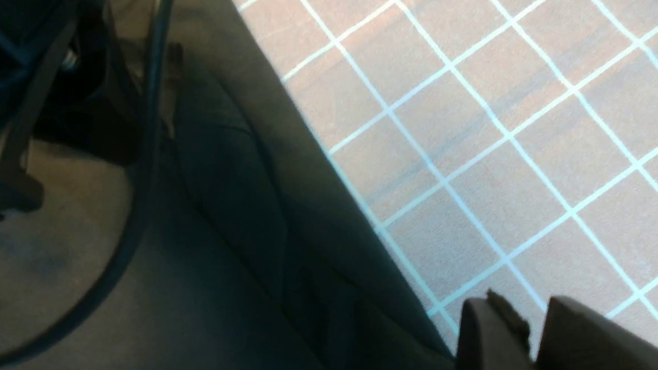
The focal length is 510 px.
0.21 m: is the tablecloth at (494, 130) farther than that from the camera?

Yes

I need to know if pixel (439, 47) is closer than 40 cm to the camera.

Yes

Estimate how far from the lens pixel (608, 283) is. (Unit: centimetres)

24.2 cm

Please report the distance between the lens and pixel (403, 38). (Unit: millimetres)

275 mm

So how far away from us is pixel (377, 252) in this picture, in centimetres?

24.2 cm

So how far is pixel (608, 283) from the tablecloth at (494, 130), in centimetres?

9.1 cm

